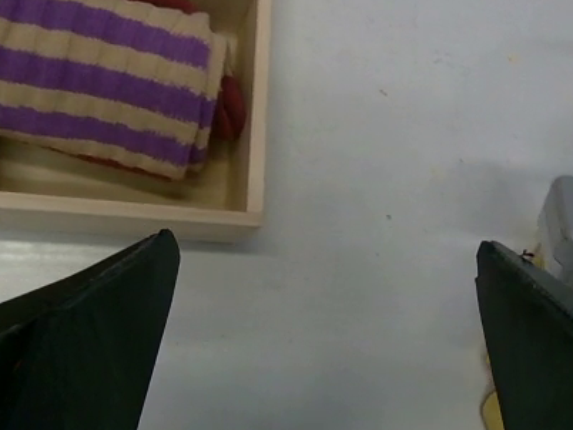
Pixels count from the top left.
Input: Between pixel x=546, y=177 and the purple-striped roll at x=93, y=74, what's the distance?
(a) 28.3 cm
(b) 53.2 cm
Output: (a) 28.3 cm
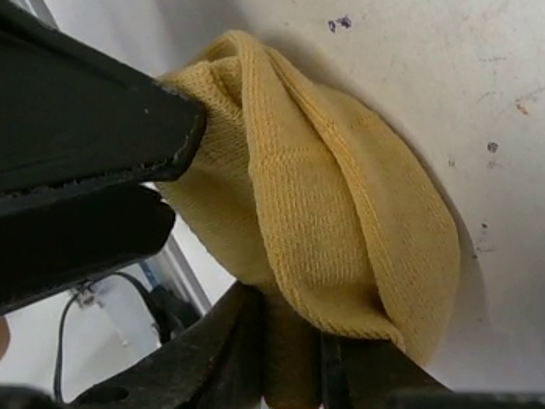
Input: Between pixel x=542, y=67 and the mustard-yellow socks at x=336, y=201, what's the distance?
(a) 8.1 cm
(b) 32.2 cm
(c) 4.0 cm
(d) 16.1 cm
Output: (c) 4.0 cm
